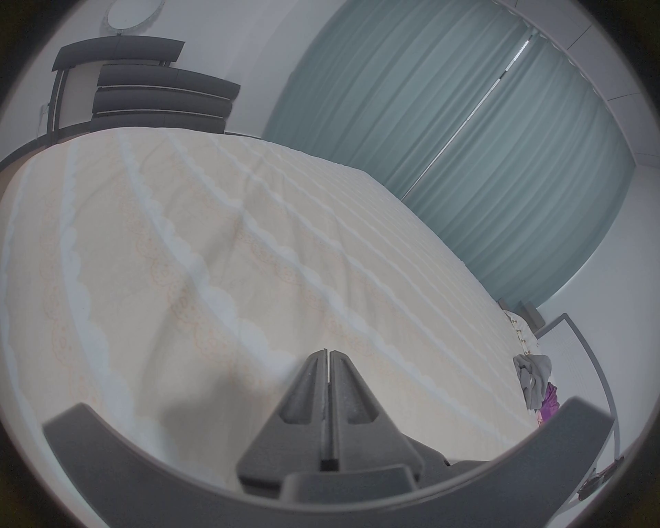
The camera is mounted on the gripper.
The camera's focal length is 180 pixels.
shallower of the surface at (397, 390) and the surface at (415, 178): surface at (397, 390)
the surface at (385, 383) to the surface at (392, 311) dist (centimeters): 8.9
closest between the surface at (376, 329) and the surface at (385, 383): surface at (385, 383)
the surface at (427, 220) camera distance (centimeters): 130.2
nearer of the surface at (256, 106) and the surface at (392, 311): surface at (392, 311)
